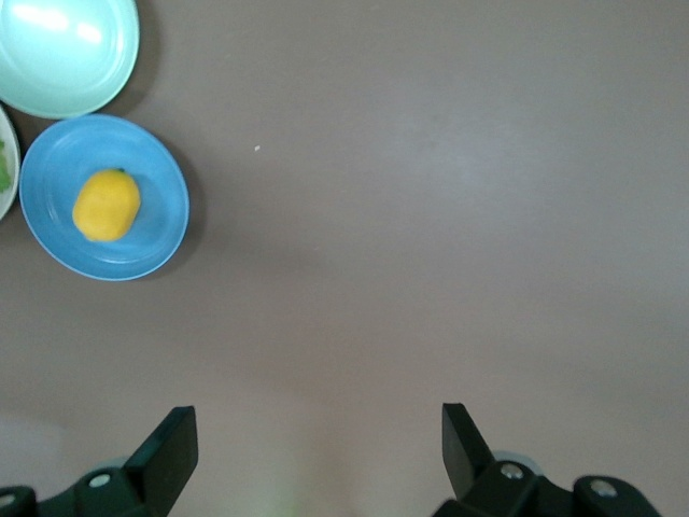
The lemon: how far above or below the gripper axis, as the wrist camera sees it, in centimetres? Round it. Format: JSON Count up as positive.
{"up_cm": 8}
Determine if the end effector, advanced 16 cm along its pointing direction, would still be short of the lemon. Format: JSON
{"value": true}
Where's the lemon relative to the claw, left or right? Format: JSON
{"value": "left"}
